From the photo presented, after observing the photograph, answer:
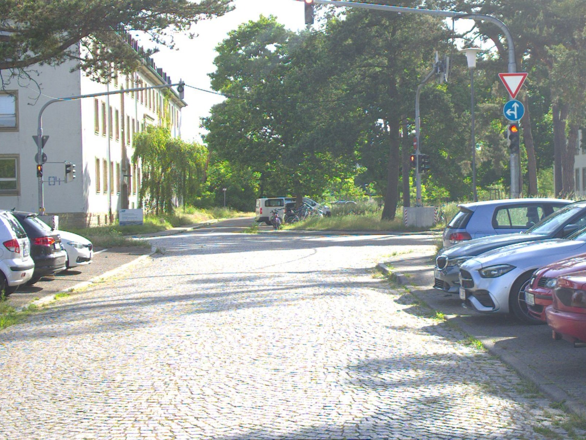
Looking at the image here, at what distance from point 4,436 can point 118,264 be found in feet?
74.9

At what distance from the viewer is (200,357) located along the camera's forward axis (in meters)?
11.9

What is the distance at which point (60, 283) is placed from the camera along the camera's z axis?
24078mm

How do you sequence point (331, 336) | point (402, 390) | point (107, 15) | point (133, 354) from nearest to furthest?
point (402, 390) → point (133, 354) → point (331, 336) → point (107, 15)

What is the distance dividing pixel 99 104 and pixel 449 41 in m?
22.1

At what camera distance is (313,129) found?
7493cm

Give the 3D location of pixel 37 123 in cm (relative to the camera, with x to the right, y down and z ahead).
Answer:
(-1388, -522, 6852)

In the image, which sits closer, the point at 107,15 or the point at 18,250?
the point at 18,250

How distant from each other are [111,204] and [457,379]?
212ft

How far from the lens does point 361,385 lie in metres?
10.3

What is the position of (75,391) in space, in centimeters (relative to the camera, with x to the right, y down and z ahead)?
(-174, 136, 1007)

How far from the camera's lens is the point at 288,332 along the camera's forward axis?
46.7ft

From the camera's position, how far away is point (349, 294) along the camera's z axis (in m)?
20.0

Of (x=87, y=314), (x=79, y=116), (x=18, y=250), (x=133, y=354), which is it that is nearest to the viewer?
(x=133, y=354)

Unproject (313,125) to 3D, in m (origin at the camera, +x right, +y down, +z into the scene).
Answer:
(1.21, -5.56, 74.66)

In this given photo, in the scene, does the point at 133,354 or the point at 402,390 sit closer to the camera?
the point at 402,390

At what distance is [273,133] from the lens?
75147 mm

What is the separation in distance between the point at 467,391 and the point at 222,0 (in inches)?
1181

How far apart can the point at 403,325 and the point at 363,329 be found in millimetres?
783

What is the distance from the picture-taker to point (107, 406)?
30.4ft

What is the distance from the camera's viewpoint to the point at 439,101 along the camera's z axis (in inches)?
2353

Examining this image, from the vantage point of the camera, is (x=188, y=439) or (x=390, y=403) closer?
(x=188, y=439)

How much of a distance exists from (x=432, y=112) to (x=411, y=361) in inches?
1904
